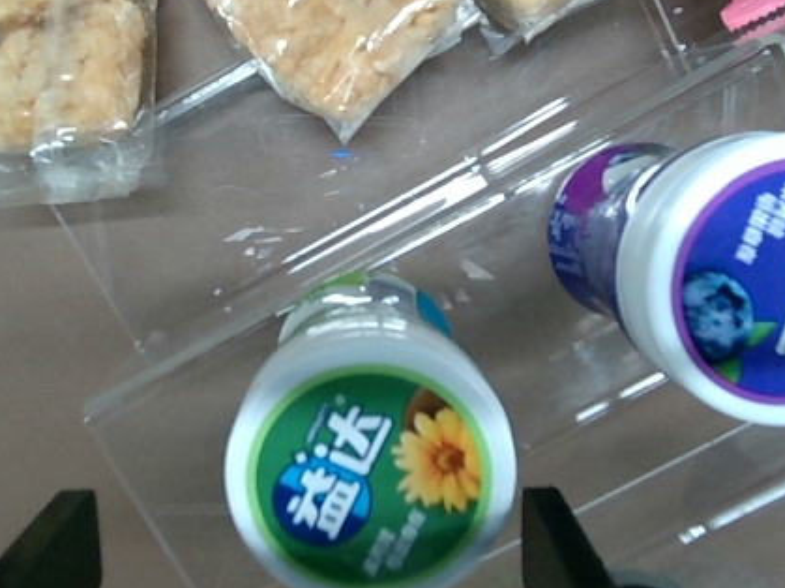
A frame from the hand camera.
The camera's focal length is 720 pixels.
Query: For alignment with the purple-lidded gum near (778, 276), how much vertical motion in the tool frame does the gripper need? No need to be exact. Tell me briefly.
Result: That's 5 cm up, gripper frame.
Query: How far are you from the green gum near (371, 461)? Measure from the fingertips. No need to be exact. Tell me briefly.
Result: approx 3 cm
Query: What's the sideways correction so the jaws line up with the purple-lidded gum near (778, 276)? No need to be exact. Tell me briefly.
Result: Approximately 8 cm right.
